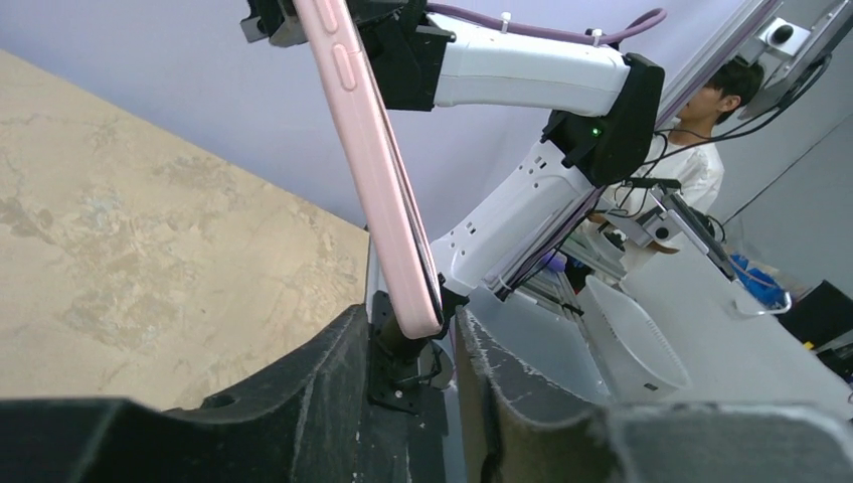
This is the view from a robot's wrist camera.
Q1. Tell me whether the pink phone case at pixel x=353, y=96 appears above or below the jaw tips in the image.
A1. above

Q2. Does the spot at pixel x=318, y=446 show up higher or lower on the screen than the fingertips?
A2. lower

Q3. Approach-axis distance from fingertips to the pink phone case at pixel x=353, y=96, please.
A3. around 2.6cm

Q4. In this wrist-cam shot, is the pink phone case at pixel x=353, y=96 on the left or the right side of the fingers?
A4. left

